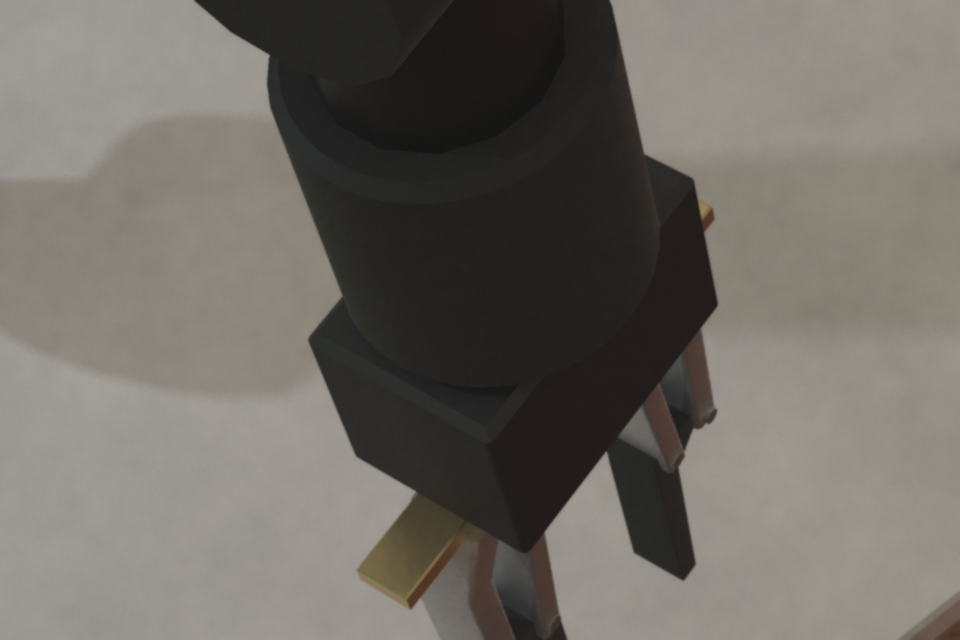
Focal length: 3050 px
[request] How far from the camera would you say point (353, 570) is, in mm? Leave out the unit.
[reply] 1030
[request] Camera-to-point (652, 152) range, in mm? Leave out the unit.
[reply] 1101
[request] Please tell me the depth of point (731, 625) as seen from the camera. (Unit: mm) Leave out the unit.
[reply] 1017
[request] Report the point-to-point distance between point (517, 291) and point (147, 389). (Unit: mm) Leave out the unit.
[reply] 471
